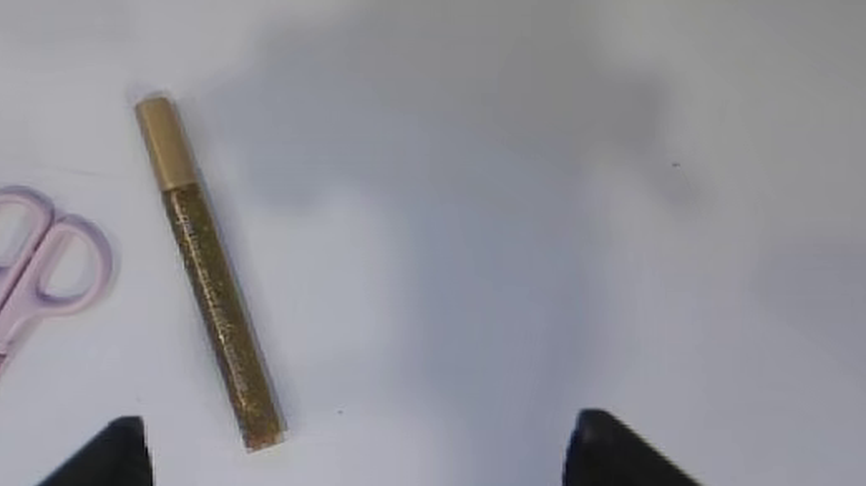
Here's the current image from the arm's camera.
Check whether the gold glue pen sits less than 0.29 meters away from the jaw tips.
a: No
b: Yes
Answer: b
I need to know whether the pink scissors is less than 0.09 meters from the hand's fingertips.
a: No
b: Yes
Answer: a
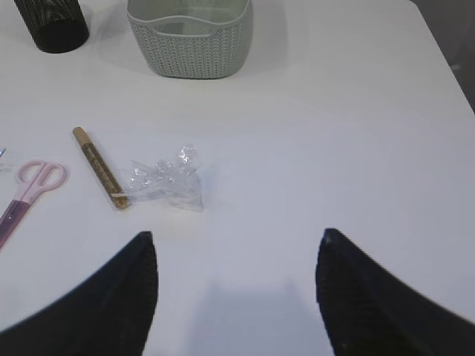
Check whether the gold glue pen sits less than 0.7 meters away from the jaw tips.
a: Yes
b: No
Answer: a
